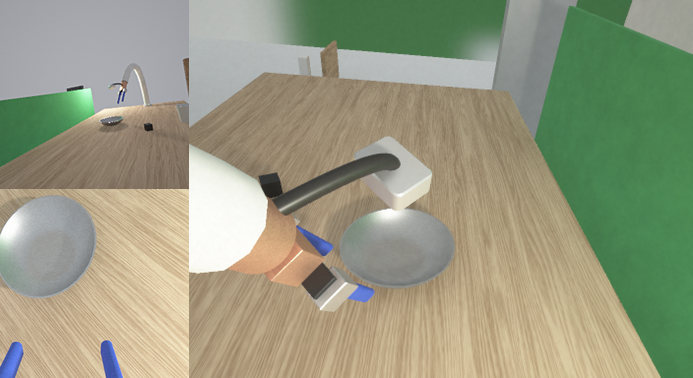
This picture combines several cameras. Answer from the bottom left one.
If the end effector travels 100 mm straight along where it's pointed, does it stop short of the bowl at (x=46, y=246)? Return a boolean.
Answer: True
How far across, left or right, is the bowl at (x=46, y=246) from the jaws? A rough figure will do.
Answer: 4 cm left or so.
